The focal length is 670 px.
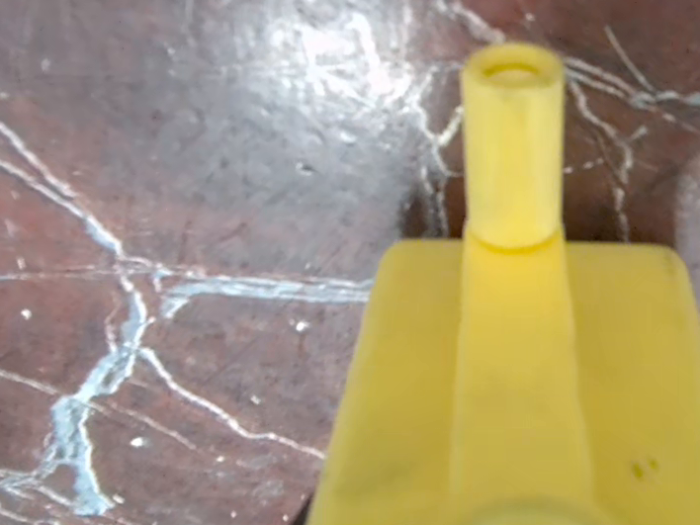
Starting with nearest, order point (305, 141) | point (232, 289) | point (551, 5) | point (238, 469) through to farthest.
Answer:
point (551, 5)
point (305, 141)
point (232, 289)
point (238, 469)

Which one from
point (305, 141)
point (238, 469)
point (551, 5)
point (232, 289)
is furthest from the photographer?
point (238, 469)

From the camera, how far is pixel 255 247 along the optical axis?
120 mm

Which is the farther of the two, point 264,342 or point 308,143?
point 264,342

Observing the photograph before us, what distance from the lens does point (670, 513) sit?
66 mm

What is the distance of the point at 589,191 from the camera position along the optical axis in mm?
96

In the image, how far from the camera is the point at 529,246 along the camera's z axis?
8.0cm

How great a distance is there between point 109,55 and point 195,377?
6.4cm

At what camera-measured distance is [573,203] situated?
0.098 meters

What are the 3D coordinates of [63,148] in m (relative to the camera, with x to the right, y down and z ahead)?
(-0.043, -0.018, 0.117)

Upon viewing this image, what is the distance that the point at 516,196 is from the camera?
0.077 meters

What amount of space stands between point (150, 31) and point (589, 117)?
62 millimetres

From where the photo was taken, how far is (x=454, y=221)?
0.349 feet

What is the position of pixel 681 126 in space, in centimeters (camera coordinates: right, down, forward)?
(4.6, -1.7, 8.5)

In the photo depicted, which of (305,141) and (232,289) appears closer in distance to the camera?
(305,141)

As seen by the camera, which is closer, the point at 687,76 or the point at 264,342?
the point at 687,76

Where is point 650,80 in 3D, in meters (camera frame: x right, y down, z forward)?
(0.040, -0.022, 0.082)

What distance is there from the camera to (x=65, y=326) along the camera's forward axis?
14.5 centimetres

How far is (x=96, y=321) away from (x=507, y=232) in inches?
3.54

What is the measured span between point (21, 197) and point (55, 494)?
0.084m

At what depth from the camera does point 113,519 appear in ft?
0.617

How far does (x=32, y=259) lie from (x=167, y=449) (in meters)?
0.050

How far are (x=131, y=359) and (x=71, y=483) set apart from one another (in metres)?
0.048
